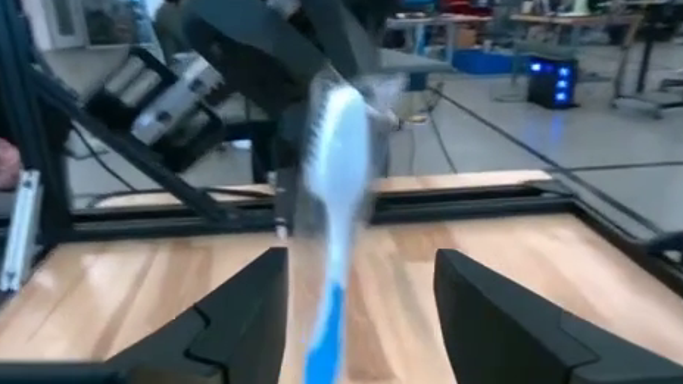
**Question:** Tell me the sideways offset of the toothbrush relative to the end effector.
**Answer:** 0.6 cm left

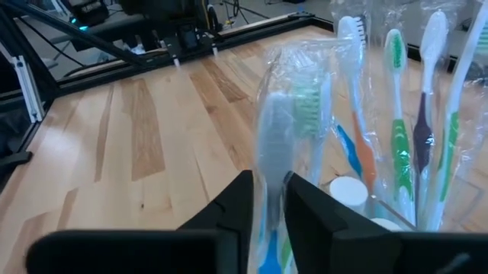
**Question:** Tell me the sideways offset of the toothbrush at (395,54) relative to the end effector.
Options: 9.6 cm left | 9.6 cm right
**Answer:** 9.6 cm right

